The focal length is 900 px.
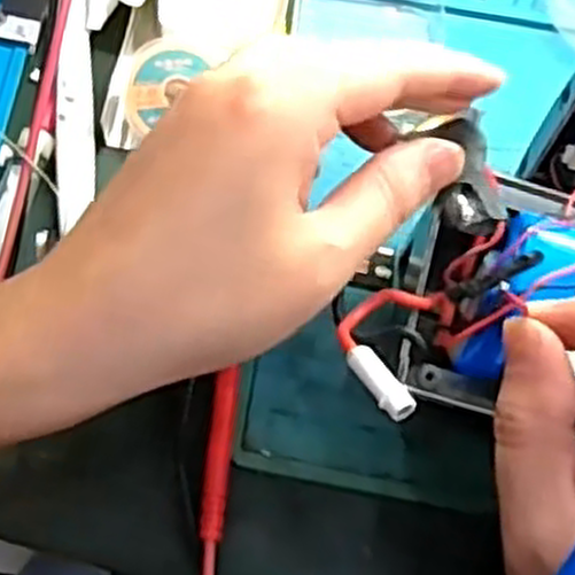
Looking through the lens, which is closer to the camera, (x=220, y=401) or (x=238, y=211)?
(x=238, y=211)

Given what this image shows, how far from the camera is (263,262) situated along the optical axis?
0.237m

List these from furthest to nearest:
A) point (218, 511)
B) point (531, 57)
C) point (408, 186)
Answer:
point (531, 57)
point (218, 511)
point (408, 186)

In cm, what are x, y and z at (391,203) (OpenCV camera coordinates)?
(2.9, -2.4, 25.8)

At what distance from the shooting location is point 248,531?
1.010 ft

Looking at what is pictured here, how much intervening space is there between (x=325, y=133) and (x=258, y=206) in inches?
1.11

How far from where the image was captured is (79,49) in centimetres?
35.0

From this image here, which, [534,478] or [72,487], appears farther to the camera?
[72,487]

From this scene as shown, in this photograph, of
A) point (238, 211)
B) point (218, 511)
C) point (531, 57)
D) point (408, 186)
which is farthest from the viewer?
point (531, 57)

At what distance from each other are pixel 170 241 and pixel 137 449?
0.109 metres

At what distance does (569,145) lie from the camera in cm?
32.7

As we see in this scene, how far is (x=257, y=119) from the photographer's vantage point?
23.0 cm

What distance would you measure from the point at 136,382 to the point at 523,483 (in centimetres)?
10.7

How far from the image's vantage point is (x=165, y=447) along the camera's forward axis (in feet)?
1.019

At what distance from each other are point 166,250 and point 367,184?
6.5cm

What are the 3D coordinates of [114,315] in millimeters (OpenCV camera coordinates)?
(-44, 7, 228)

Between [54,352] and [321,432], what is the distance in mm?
127

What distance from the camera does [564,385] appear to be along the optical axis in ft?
0.817

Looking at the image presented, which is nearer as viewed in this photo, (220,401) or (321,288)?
(321,288)

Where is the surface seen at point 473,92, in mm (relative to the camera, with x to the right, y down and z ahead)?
(55, -59, 274)

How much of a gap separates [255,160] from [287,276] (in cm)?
3.3

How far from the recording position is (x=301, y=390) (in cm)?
32.9

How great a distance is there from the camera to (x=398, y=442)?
0.327m
